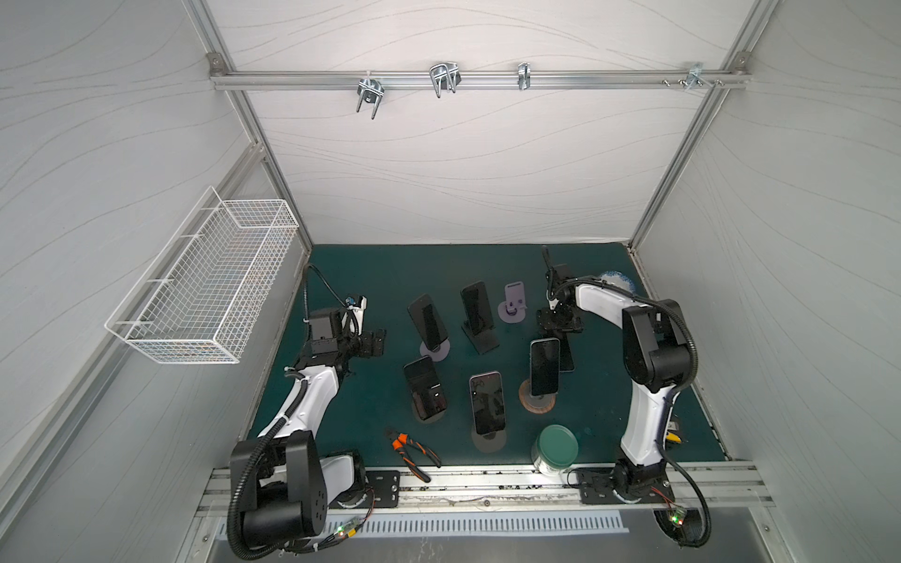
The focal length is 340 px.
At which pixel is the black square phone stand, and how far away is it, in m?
(484, 338), 0.993 m
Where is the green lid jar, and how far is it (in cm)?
(555, 445), 71.4 cm
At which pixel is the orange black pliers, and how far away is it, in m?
(400, 441), 0.811 m
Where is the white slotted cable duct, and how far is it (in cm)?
(573, 521), 72.1 cm
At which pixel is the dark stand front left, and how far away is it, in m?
(437, 416), 0.826 m
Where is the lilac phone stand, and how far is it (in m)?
(513, 310), 1.007 m
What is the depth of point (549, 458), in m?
0.70
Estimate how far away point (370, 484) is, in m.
0.75
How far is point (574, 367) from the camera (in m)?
0.94
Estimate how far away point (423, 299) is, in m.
0.88
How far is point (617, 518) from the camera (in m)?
0.72
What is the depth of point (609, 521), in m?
0.72
